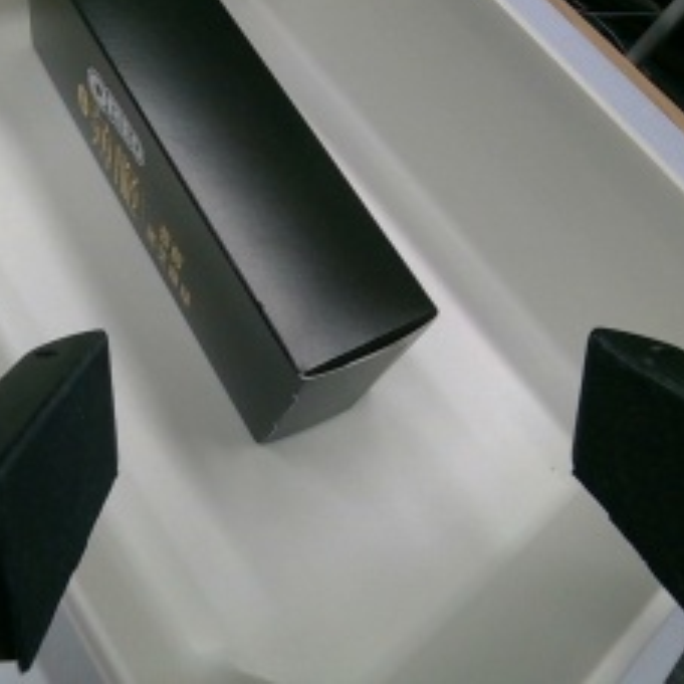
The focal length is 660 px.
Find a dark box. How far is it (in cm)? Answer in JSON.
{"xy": [305, 302], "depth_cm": 17.5}
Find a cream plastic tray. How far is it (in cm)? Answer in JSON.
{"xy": [390, 549], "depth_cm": 20.9}
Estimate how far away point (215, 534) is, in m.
0.195
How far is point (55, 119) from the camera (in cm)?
25.0
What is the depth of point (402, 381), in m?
0.240
